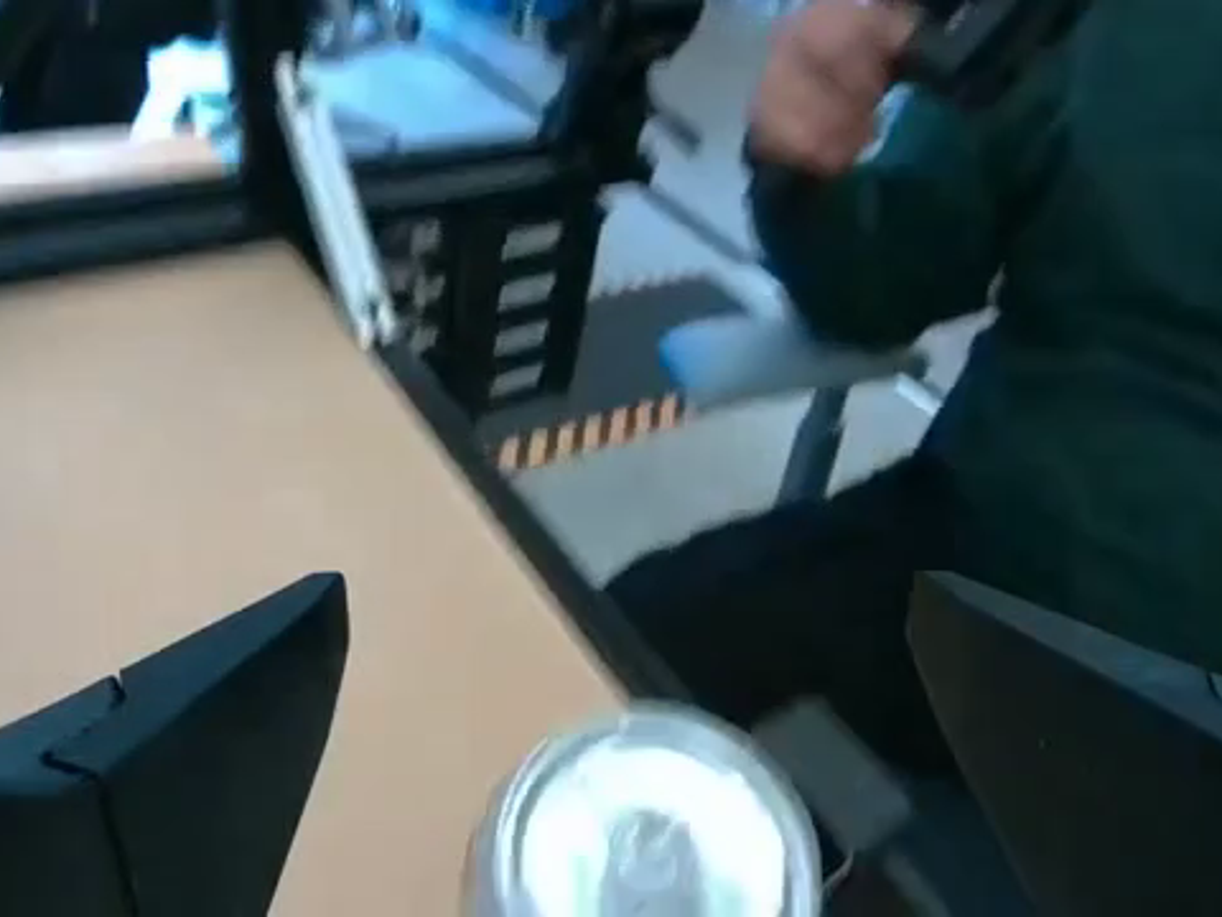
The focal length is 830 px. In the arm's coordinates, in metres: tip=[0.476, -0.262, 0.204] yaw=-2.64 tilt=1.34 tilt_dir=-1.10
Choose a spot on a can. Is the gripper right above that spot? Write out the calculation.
Can: at (645, 824)
Going straight down, the gripper lands at: (582, 801)
Gap right in the image: about 0.010 m
Gap up in the image: about -0.002 m
Image right, in the arm's axes = (cos(yaw), sin(yaw)) = (cos(-2.64), sin(-2.64)) = (-0.877, -0.481)
Image up, in the arm's axes = (-sin(yaw), cos(yaw)) = (0.481, -0.877)
Move = gap right * image right + gap up * image up = 0.010 * (-0.877, -0.481) + (-0.002) * (0.481, -0.877) = (-0.010, -0.003) m
Goal = tip + move = (0.476, -0.262) + (-0.010, -0.003) = (0.466, -0.265) m
Length of the move = sqrt((-0.010)^2 + (-0.003)^2) = 0.010 m
Lined up (within 0.02 m)? 0.010 < 0.02, so yes
